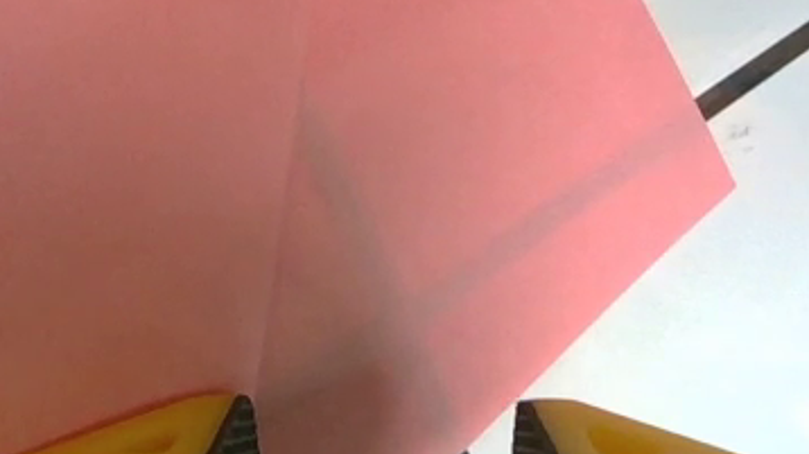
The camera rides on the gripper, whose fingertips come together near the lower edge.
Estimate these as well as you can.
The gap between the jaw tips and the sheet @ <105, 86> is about 1.8 inches.
